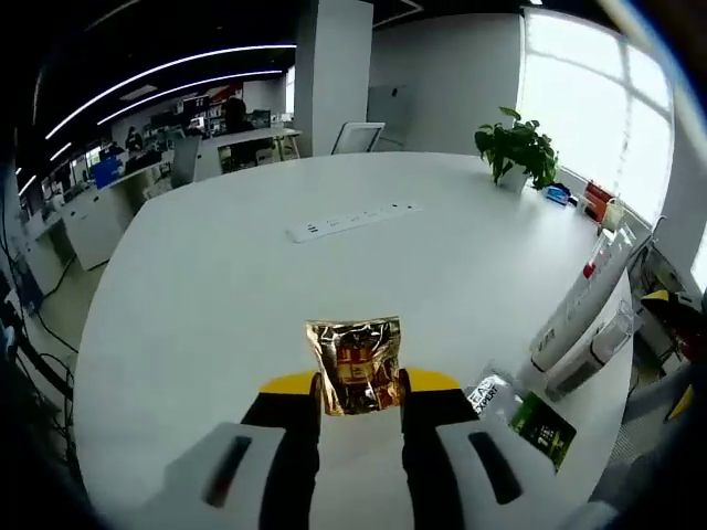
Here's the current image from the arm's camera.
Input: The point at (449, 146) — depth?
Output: roughly 2.40 m
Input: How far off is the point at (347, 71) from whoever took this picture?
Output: roughly 2.03 m
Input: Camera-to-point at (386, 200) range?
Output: roughly 0.54 m
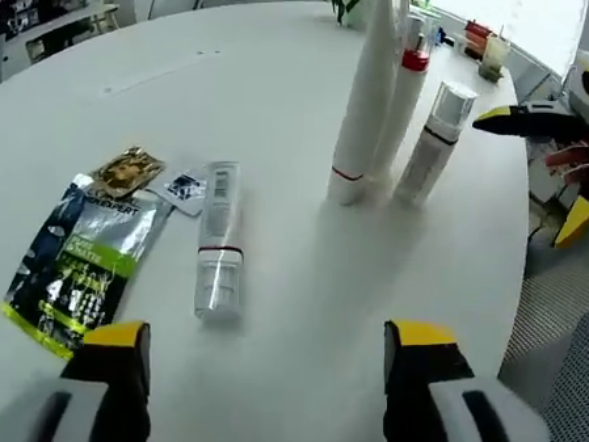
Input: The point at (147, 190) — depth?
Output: roughly 0.22 m
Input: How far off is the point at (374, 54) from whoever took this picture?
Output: roughly 0.14 m
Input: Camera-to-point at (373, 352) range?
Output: roughly 0.17 m
